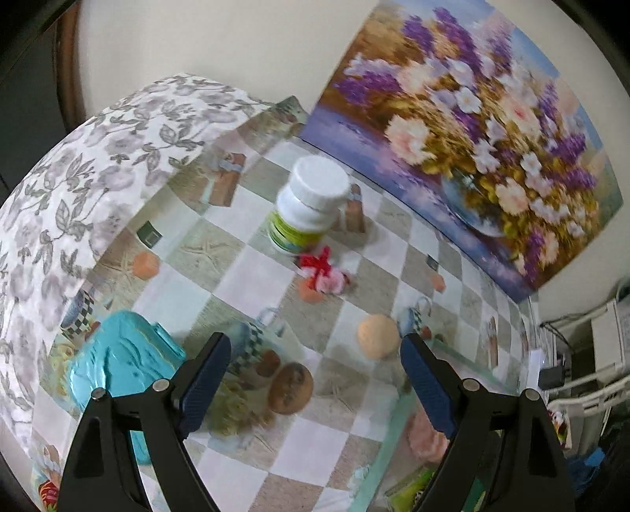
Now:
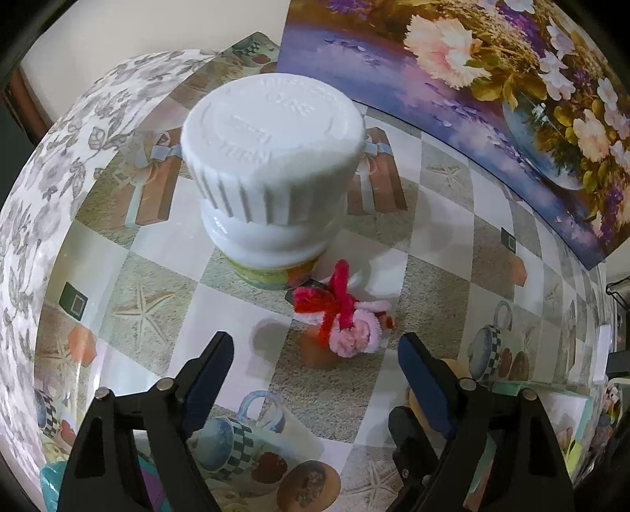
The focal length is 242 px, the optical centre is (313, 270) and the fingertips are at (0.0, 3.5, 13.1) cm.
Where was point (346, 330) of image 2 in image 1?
[326, 276]
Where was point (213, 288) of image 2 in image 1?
[253, 248]
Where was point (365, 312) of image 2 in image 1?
[337, 270]
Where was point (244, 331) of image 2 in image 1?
[268, 274]
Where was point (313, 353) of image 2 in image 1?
[305, 292]
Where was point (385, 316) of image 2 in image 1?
[347, 278]
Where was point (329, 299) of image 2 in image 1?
[318, 263]
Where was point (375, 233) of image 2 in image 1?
[344, 241]
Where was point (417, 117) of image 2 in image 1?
[383, 180]
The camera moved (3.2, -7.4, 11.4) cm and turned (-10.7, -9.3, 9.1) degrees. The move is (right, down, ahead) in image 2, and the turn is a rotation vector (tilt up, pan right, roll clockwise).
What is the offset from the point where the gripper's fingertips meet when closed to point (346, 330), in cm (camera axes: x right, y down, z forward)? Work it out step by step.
Same point in image 1: (326, 276)
Lens distortion: small
With the camera's turn undone = (326, 276) rotated by (10.7, 9.3, -9.1) degrees = (364, 225)
Shift in y = 225 - 330 = -105 px
Pixels from centre = 225 - 270 = -45 px
Depth = (focal length * move down - pixels from centre * move ahead) / shift = (242 * (-7.4) - (-45) * 11.4) / (-105) = (-1790.8 - (-513)) / (-105) = -1277.8 / (-105) = 12.2 cm
Right of the camera = (x - centre x) * depth / focal length = (346 - 313) * 12.2 / 242 = 1.7 cm
Down from the camera = (y - centre y) * depth / focal length = (330 - 270) * 12.2 / 242 = 3.0 cm
From the fingertips = (right, down, depth) - fingertips = (1.7, 3.0, 12.2) - (0.0, 3.5, 13.1) = (1.7, -0.5, -0.9) cm
Between the fingers? yes
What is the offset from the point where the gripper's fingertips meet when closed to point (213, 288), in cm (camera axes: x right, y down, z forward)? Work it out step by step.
Same point in image 1: (253, 248)
Lens distortion: small
With the camera's turn undone = (253, 248) rotated by (10.7, 9.3, -9.1) degrees = (286, 209)
Shift in y = 209 - 288 = -79 px
Pixels from centre = 209 - 270 = -61 px
Depth = (focal length * move down - pixels from centre * move ahead) / shift = (242 * (-7.4) - (-61) * 11.4) / (-79) = (-1790.8 - (-695.4)) / (-79) = -1095.4 / (-79) = 13.9 cm
Right of the camera: about -6.2 cm
Down from the camera: about 1.1 cm
From the fingertips = (right, down, depth) - fingertips = (-6.2, 1.1, 13.9) - (0.0, 3.5, 13.1) = (-6.2, -2.4, 0.8) cm
Between the fingers? no
